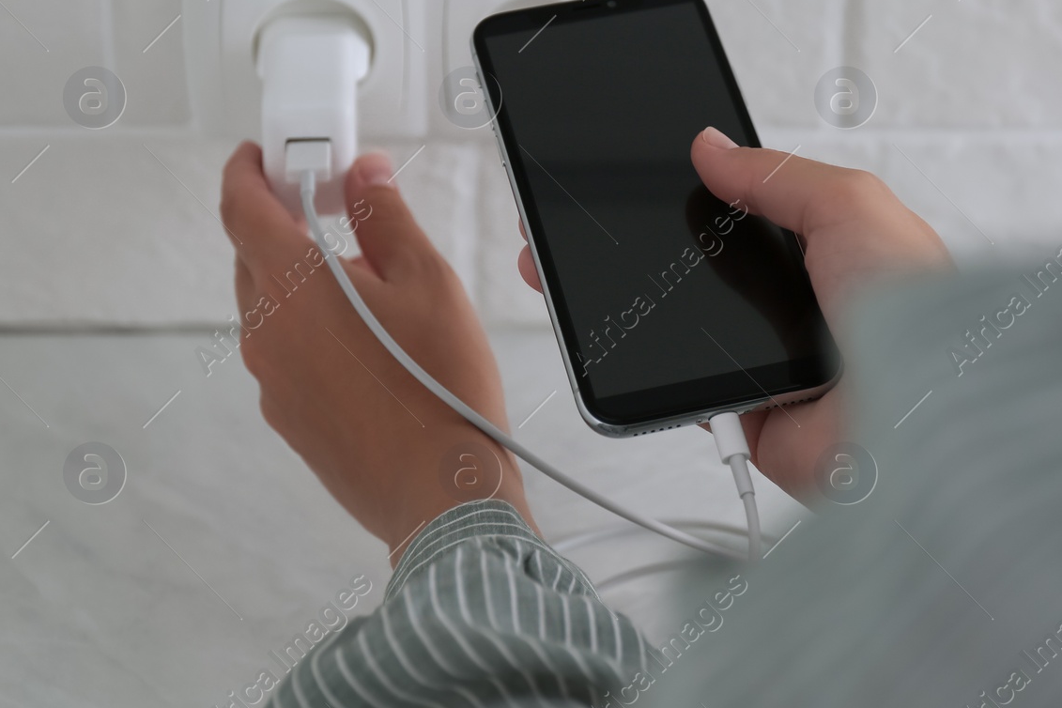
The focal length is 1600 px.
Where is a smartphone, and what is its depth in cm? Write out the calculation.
Pixel: (648, 215)
Opposite edges: (562, 3), (730, 408)
Apparent size = √((730 − 562)² + (408 − 3)²) = 438 px
Physical size ≈ 13.5 cm
Depth = focal length × physical size / apparent size = 1600 × 13.5 / 438 = 49.3 cm
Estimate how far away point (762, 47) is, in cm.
57.2
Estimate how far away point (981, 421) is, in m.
0.266
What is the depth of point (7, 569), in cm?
49.4
